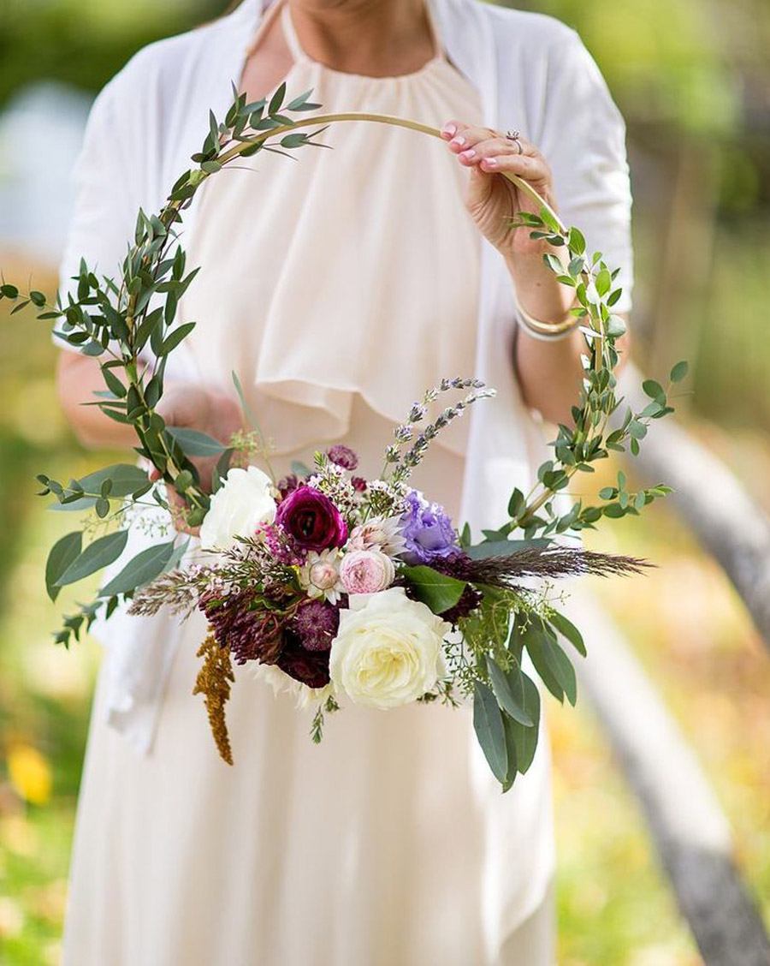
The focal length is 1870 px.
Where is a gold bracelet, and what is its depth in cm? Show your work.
Pixel: (546, 326)
Endpoints: (518, 318), (574, 327)
Size in pixels = √((574 − 518)² + (327 − 318)²) = 57 px
True size ≈ 5.3 cm
Distance from the camera = focal length × true size / size in pixels = 1870 × 5.3 / 57 = 173.9 cm
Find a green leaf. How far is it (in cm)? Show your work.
Pixel: (490, 730)
Endpoints: (478, 681), (503, 783)
Size in pixels = √((503 − 478)² + (783 − 681)²) = 105 px
True size ≈ 8.6 cm
Distance from the camera = focal length × true size / size in pixels = 1870 × 8.6 / 105 = 153.2 cm
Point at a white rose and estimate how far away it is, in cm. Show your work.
Pixel: (387, 649)
Endpoints: (350, 700), (421, 604)
Size in pixels = √((421 − 350)² + (700 − 604)²) = 119 px
True size ≈ 9.4 cm
Distance from the camera = focal length × true size / size in pixels = 1870 × 9.4 / 119 = 147.7 cm
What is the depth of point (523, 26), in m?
1.848
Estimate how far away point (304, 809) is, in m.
1.821
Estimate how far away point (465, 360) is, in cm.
181.5
